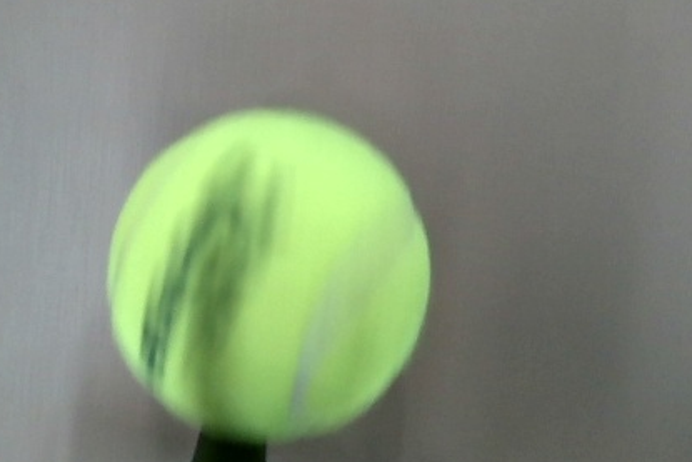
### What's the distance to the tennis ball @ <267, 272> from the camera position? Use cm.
I'd estimate 13cm.

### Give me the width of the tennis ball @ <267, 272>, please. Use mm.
It's about 71mm across.

